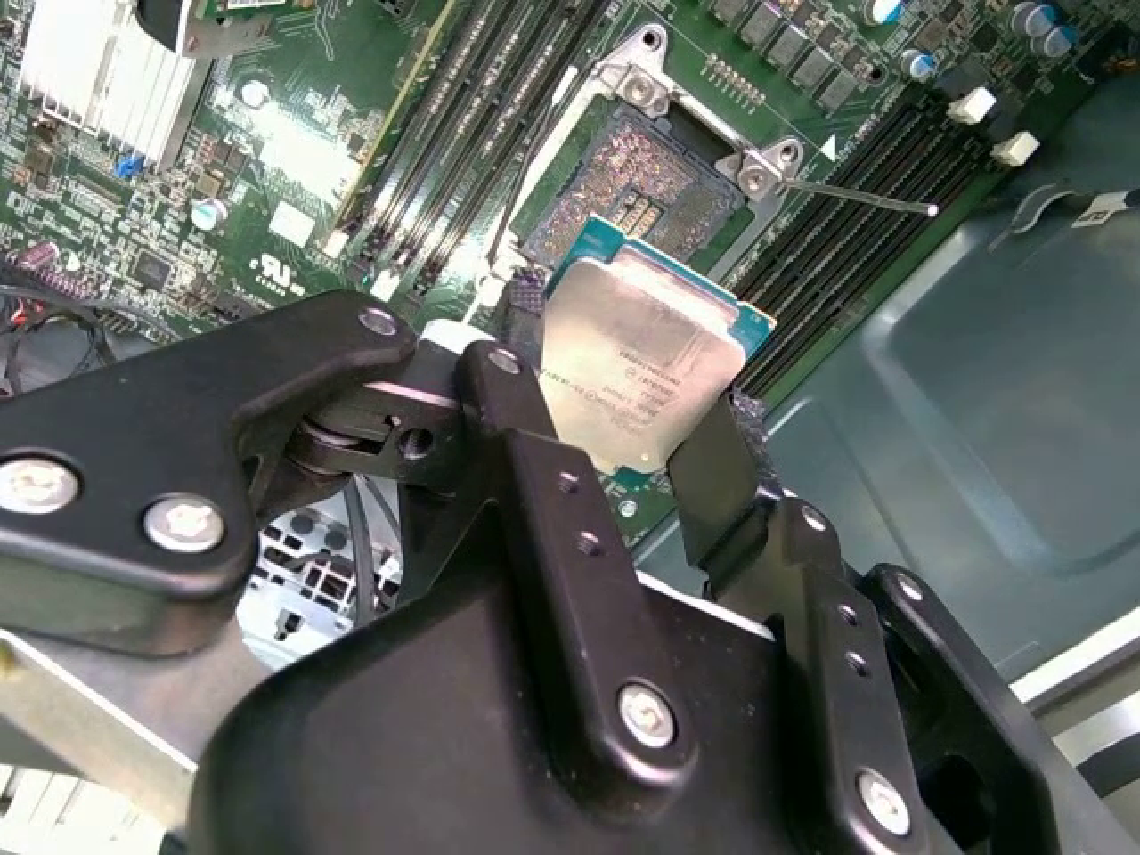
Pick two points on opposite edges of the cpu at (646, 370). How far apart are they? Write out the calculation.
Real size ≈ 4.2 cm
Edges: (543, 308), (710, 408)
Size in the image = √((710 - 543)² + (408 - 308)²) = 195 px
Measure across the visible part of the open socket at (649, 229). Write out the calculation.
Real size ≈ 4.9 cm
Edges: (575, 171), (690, 261)
Size in the image = √((690 - 575)² + (261 - 171)²) = 146 px
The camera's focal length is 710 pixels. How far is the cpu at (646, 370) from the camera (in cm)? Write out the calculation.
Depth = focal length × real size / size in the image = 710 × 4.2 / 195 = 15.3 cm
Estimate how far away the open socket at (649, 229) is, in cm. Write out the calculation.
Depth = focal length × real size / size in the image = 710 × 4.9 / 146 = 23.8 cm
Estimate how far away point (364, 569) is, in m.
0.253
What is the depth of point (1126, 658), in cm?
13.0
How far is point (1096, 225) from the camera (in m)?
0.192
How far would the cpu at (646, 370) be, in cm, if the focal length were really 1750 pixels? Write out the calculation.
Depth = focal length × real size / size in the image = 1750 × 4.2 / 195 = 37.7 cm
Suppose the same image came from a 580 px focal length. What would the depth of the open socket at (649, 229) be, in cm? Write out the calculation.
Depth = focal length × real size / size in the image = 580 × 4.9 / 146 = 19.5 cm
